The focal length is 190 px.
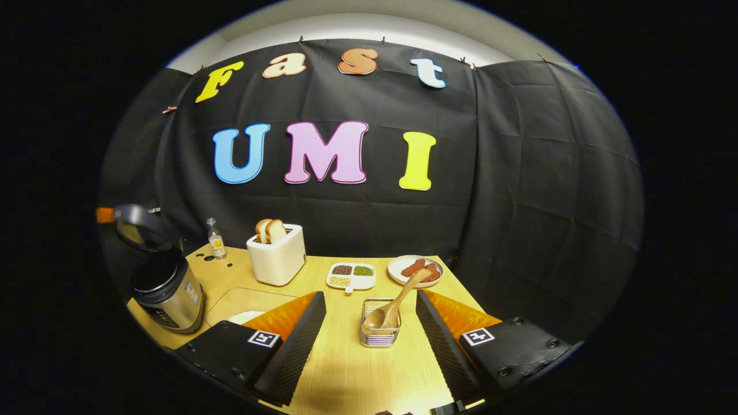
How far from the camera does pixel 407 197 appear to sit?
0.875 m

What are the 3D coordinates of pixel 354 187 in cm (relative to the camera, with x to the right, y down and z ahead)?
(-6.9, -12.3, 80.9)

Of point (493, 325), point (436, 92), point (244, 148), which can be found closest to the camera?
point (493, 325)

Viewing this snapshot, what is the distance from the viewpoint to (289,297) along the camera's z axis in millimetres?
455

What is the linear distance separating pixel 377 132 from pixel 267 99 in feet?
1.921

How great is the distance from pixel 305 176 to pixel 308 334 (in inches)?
29.42

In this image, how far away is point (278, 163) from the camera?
71.2 cm

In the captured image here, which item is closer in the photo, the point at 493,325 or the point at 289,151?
the point at 493,325

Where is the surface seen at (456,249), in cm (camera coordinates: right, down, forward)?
(52.5, 26.5, 102.5)

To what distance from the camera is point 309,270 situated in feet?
2.060

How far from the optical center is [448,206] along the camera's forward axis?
3.113 ft

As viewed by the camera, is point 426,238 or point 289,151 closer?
point 289,151

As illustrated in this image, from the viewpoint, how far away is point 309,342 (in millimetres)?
85

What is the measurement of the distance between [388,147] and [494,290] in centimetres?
105.3

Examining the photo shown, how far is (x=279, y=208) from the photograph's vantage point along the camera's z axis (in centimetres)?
75.7

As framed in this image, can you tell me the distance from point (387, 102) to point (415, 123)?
18.9 centimetres

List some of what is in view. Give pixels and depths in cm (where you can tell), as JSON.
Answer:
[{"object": "wire chopstick holder", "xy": [381, 333]}, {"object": "white toaster", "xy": [277, 255], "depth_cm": 47.7}, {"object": "steel rice cooker", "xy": [168, 291]}, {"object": "clear tray", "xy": [230, 300]}, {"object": "wooden table", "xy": [346, 374]}, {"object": "small bottle", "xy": [215, 239], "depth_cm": 54.9}]

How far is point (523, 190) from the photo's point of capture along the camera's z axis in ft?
2.319
